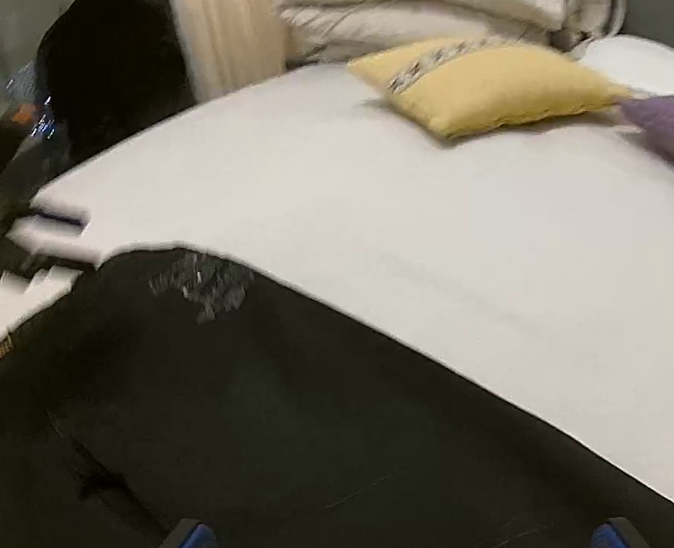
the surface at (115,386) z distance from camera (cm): 33.2
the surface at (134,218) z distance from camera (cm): 69.7
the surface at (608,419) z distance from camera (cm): 25.2
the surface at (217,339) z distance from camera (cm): 35.8
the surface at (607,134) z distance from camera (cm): 68.1
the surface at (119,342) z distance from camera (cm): 37.2
